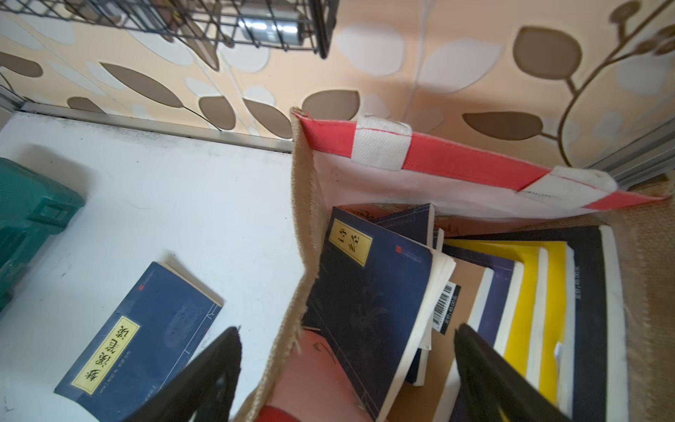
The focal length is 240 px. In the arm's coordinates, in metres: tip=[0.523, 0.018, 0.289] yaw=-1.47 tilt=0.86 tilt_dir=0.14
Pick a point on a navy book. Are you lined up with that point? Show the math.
Navy book: pixel (368, 292)
Spot straight below the gripper: (351, 323)
Gap right in the image ≈ 0.019 m
Gap up in the image ≈ 0.028 m
Image right, in the arm's axes = (cos(yaw), sin(yaw)) = (cos(-1.47), sin(-1.47)) = (0.101, -0.995)
Image up, in the arm's axes = (-sin(yaw), cos(yaw)) = (0.995, 0.101)
Move = gap right × image right + gap up × image up = 0.019 × (0.101, -0.995) + 0.028 × (0.995, 0.101) = (0.030, -0.016) m
New position = tip + move = (0.523, 0.018) + (0.030, -0.016) = (0.553, 0.002) m
Distance to move = √(0.030² + (-0.016)²) = 0.034 m
Lined up (within 0.02 m)? 0.034 ≥ 0.02, so no
